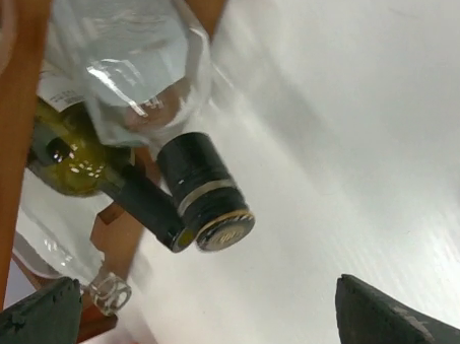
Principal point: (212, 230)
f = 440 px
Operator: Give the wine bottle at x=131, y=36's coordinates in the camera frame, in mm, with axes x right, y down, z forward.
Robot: (-39, -94, 212)
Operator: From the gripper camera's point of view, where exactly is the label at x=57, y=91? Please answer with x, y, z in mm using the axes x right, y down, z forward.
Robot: (-109, -98, 308)
